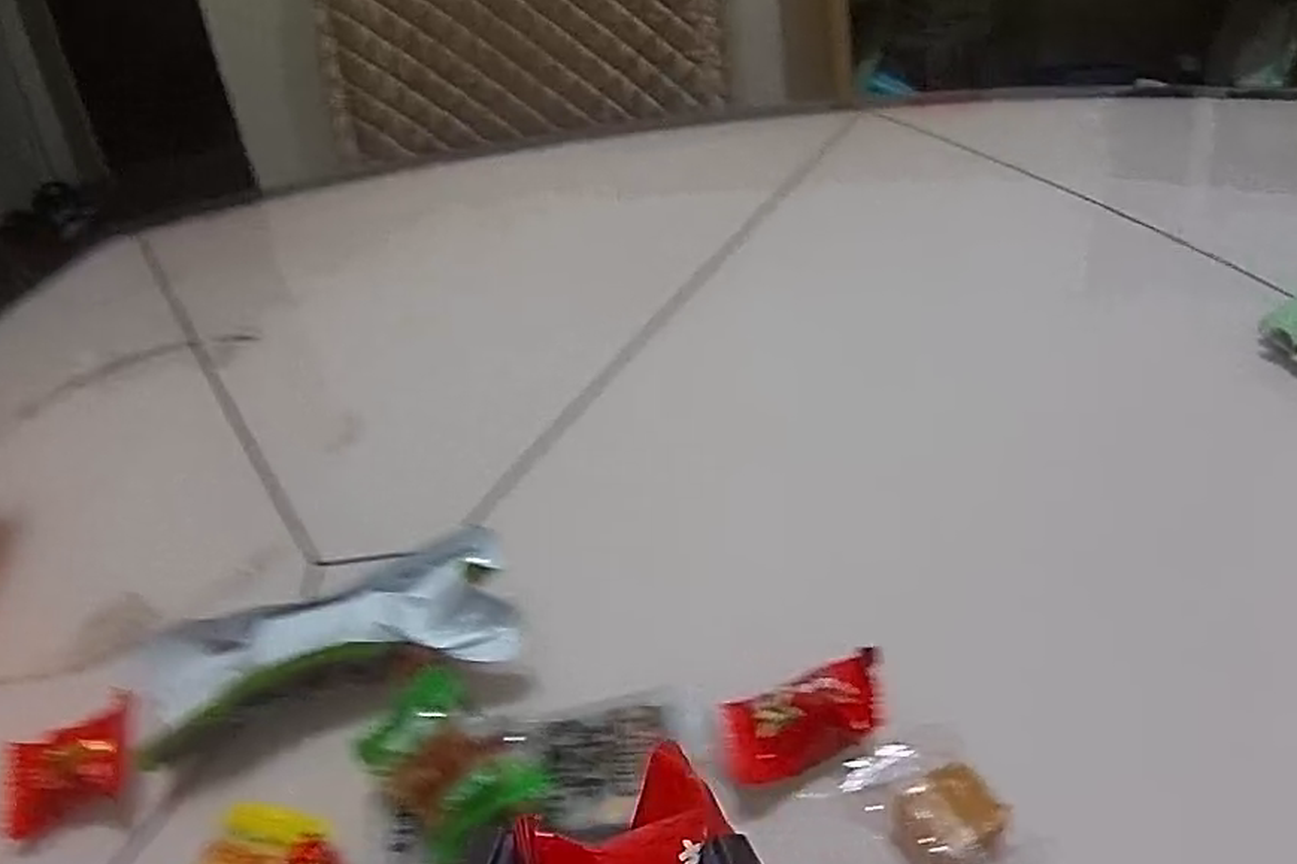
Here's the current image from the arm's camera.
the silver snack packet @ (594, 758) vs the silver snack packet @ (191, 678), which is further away The silver snack packet @ (191, 678).
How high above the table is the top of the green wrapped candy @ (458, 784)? 0.04 metres.
